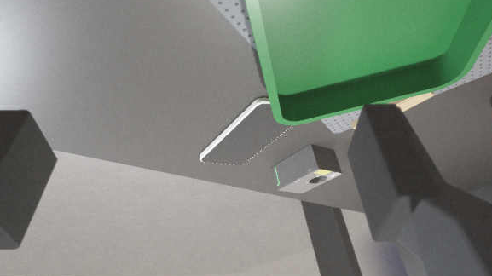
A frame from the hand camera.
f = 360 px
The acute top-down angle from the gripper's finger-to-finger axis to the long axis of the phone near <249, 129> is 58 deg.
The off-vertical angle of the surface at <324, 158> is 0 deg.
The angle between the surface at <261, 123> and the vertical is 90 deg.
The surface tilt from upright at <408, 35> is 90 deg.
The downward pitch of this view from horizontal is 27 deg.
